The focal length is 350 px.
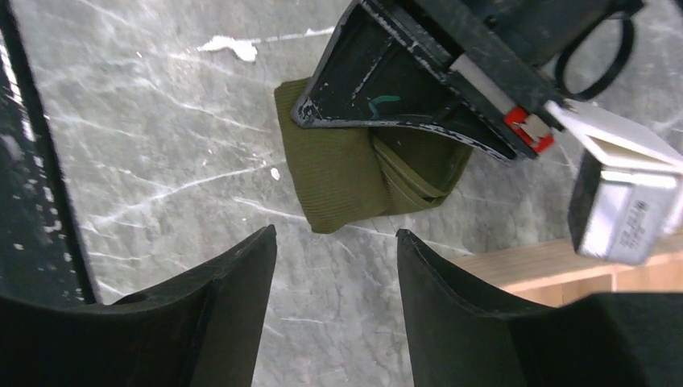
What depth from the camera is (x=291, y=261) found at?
247 mm

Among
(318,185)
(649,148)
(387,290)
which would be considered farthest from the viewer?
(387,290)

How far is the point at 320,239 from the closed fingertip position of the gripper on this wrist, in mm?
98

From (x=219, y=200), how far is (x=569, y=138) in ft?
0.815

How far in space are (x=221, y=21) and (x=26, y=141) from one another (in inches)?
5.65

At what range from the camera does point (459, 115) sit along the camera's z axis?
0.512ft

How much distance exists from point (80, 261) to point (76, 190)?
0.160 ft

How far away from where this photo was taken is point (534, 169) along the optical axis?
24.9 cm

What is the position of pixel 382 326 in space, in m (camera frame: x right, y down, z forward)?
(0.026, 0.101, 0.262)

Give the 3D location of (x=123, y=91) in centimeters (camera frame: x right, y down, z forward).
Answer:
(-14.0, -6.3, 21.7)

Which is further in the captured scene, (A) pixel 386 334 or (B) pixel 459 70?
(A) pixel 386 334

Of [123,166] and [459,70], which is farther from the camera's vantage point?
[123,166]

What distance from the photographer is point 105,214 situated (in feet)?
0.753

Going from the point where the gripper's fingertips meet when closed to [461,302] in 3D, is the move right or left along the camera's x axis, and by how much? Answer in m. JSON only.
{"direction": "right", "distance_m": 0.029}

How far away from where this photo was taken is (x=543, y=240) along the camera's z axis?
260mm

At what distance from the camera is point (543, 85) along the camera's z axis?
12.3 centimetres

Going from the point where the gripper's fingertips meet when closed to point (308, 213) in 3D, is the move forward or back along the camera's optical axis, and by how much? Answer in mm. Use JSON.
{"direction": "forward", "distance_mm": 58}

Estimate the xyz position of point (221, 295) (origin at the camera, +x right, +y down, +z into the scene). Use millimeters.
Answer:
(-31, 26, 86)

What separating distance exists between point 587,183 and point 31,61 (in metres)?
0.306

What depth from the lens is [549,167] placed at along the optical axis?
25.0 cm

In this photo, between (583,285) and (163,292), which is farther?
(583,285)

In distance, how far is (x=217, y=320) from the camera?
8.4 centimetres

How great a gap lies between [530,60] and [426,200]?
0.362ft

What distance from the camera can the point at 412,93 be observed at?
0.168 m

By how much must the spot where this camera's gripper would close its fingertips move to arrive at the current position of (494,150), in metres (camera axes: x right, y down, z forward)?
(0.069, -0.036, 0.000)

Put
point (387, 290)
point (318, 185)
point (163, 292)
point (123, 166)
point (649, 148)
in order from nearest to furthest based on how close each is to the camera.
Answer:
point (163, 292) < point (649, 148) < point (318, 185) < point (123, 166) < point (387, 290)

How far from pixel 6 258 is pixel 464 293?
29.1 cm
